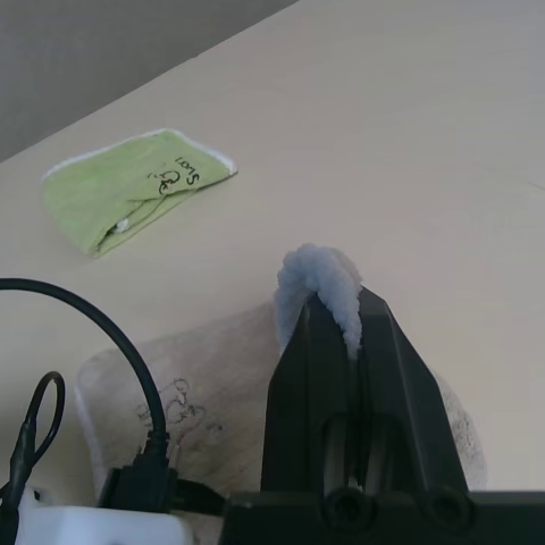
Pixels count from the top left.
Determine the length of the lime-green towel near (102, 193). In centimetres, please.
16 centimetres.

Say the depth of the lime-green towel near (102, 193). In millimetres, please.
447 millimetres.

